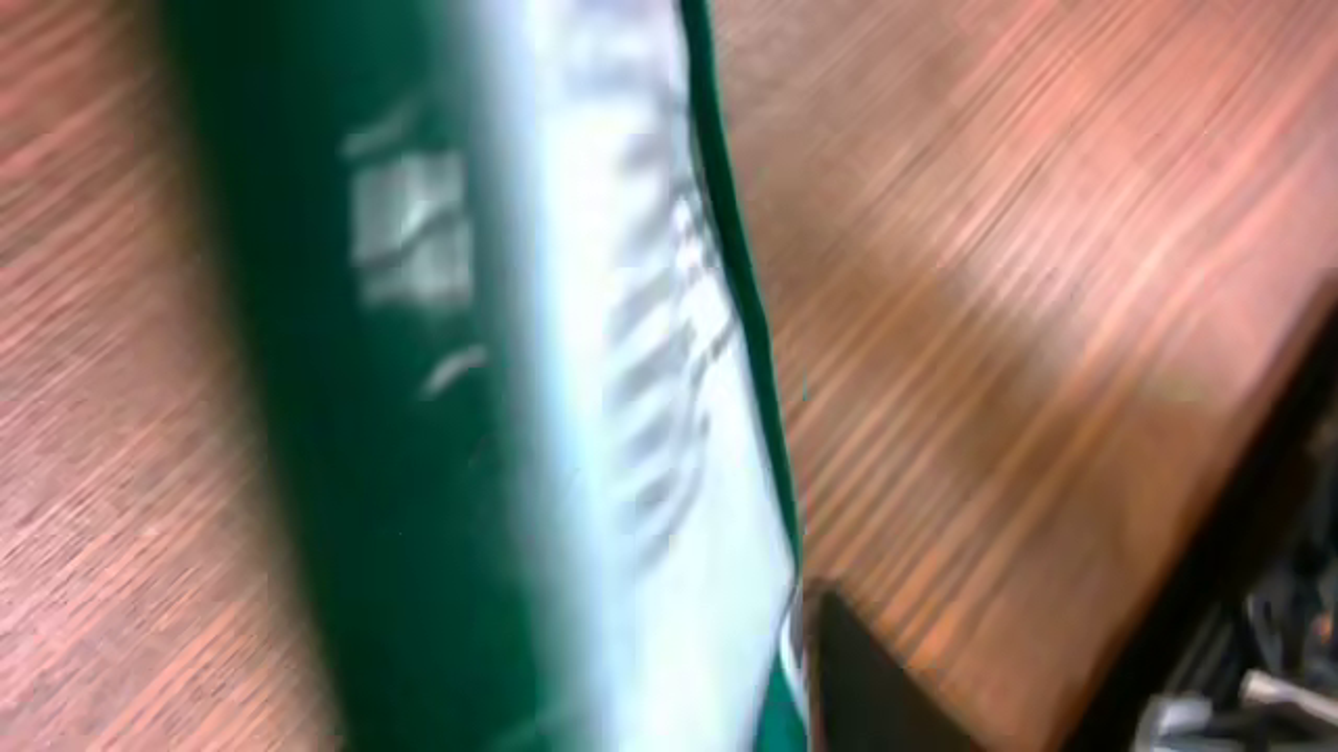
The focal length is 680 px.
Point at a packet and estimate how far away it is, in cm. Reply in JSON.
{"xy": [525, 356], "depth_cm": 15.4}
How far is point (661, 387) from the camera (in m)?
0.168
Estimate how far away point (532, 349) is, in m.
0.154
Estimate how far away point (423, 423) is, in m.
0.148
